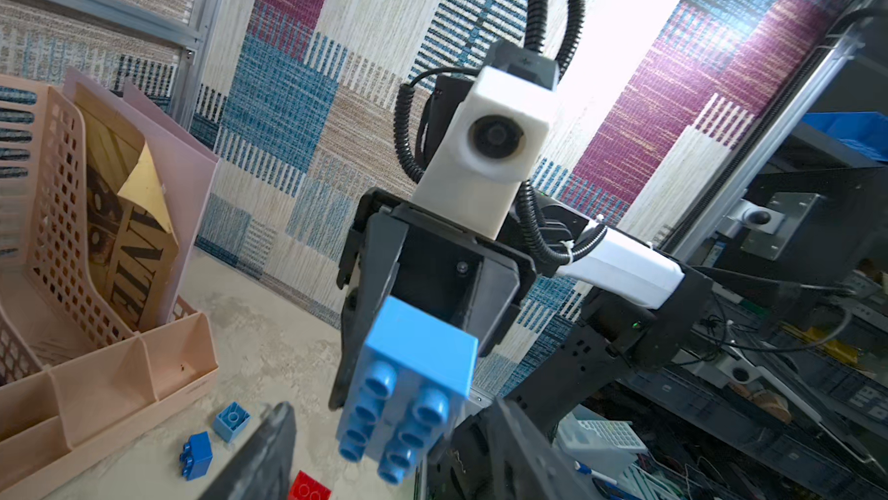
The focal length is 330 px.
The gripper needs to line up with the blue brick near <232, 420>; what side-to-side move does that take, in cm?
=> 22 cm left
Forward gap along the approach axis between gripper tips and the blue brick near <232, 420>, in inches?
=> roughly 9 in
